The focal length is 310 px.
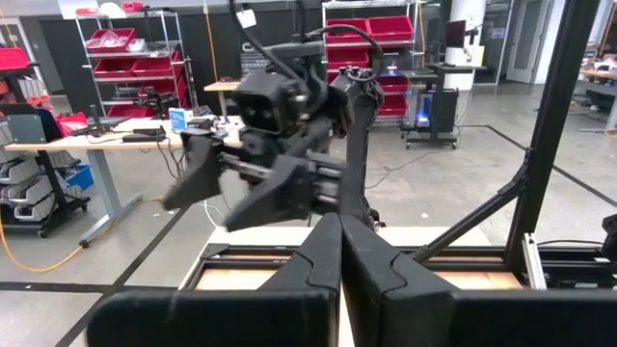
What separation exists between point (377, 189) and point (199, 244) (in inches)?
65.18

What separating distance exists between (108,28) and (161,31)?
29.12 inches

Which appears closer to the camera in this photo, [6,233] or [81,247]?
[81,247]

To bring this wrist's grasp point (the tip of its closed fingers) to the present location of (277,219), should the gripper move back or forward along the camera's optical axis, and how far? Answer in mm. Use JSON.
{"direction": "forward", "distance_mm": 154}

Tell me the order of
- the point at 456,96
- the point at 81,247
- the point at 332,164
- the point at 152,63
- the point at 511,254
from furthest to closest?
the point at 152,63 > the point at 456,96 > the point at 81,247 > the point at 511,254 > the point at 332,164

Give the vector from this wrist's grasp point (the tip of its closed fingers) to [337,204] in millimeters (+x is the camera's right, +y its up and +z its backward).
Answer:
(14, -6, -169)

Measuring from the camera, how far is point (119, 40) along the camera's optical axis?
4.397 m

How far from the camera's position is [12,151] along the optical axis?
2207 millimetres

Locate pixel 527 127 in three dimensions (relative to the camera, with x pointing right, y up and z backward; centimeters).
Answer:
(312.1, 70.1, -445.4)

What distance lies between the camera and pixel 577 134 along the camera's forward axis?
413.0cm

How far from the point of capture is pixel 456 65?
3.768 meters

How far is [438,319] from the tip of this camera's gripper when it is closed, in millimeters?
71

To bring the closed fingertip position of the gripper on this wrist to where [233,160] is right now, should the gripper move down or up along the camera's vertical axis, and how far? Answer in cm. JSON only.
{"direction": "up", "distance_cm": 3.5}

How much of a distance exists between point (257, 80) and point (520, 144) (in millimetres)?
4514

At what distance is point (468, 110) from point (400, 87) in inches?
73.26

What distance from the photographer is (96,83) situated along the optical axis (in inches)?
182.25

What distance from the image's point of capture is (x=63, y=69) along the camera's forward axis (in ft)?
15.301

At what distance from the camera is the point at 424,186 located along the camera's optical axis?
2984mm

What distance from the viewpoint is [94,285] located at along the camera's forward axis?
192.4 cm

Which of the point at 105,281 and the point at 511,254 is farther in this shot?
the point at 105,281

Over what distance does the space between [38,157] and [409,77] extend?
3714 millimetres

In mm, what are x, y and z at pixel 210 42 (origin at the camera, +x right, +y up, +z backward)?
(-1506, 2001, -4654)

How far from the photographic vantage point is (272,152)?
0.968 feet

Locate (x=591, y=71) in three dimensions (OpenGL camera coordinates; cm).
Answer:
(391.0, 145.8, -431.2)

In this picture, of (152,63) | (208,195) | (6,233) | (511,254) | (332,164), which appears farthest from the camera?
(152,63)

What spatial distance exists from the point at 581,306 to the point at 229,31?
520.4 centimetres

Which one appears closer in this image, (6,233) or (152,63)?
(6,233)
